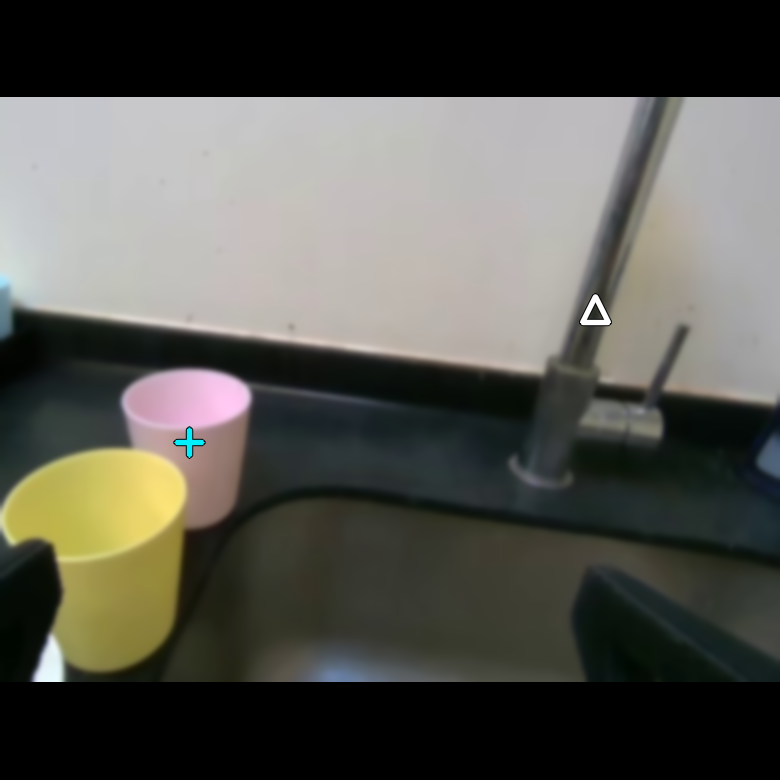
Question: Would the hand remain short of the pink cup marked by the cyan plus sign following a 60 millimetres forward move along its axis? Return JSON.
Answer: {"answer": true}

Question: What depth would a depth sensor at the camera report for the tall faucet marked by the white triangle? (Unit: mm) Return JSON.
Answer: {"answer_mm": 334}

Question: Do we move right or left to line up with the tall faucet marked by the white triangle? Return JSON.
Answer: {"answer": "right"}

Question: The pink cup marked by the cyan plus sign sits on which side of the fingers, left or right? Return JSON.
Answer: {"answer": "left"}

